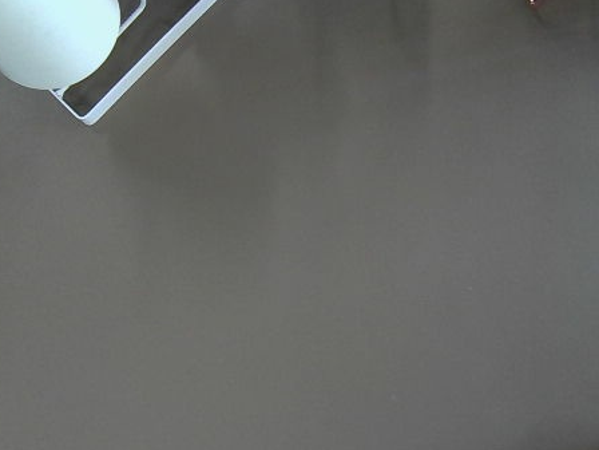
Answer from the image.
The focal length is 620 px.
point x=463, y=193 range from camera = 39.9cm
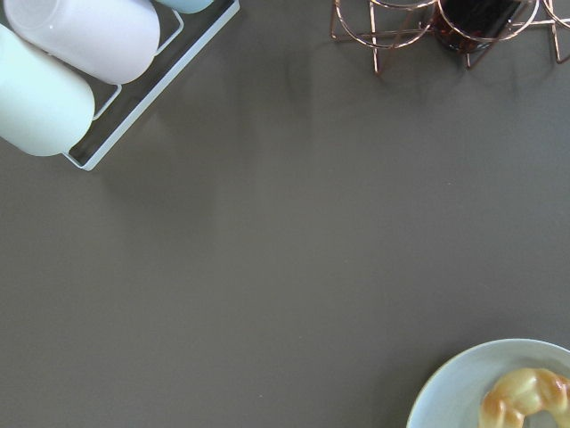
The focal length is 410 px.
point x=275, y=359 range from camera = 39.0cm
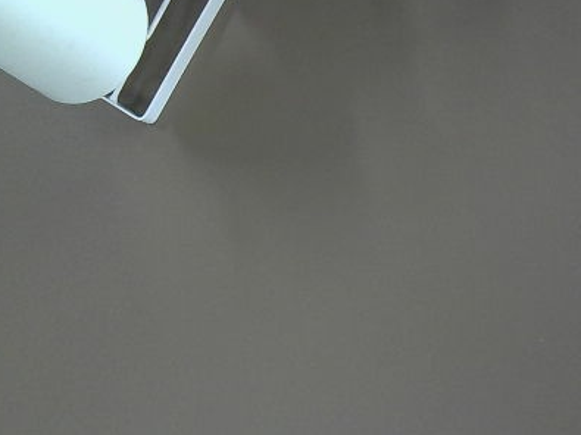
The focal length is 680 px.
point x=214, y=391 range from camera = 41.4cm
